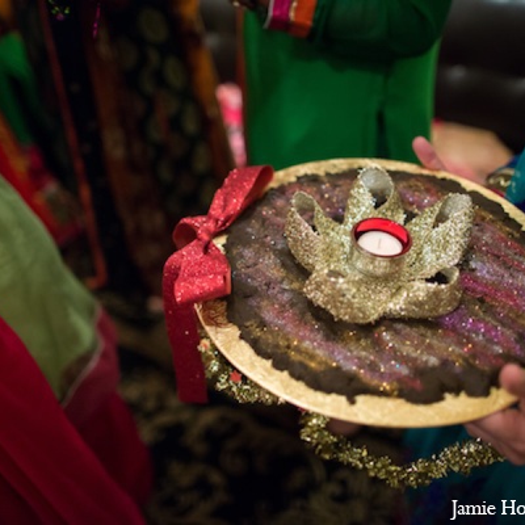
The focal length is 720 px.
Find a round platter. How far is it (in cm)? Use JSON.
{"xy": [386, 403], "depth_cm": 53.9}
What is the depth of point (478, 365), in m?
0.562
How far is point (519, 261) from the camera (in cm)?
63.7
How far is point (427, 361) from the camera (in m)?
0.563
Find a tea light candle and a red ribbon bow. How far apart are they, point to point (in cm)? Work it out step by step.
Tea light candle: at (378, 247), depth ≈ 61.5 cm
Red ribbon bow: at (202, 273), depth ≈ 59.1 cm
Gap in the image plane ≈ 15.0 cm
Depth gap = 61.5 − 59.1 = 2.4 cm
Straight-line distance = √(gap in the image plane² + depth gap²) = √(15.0² + 2.4²) = 15.2 cm
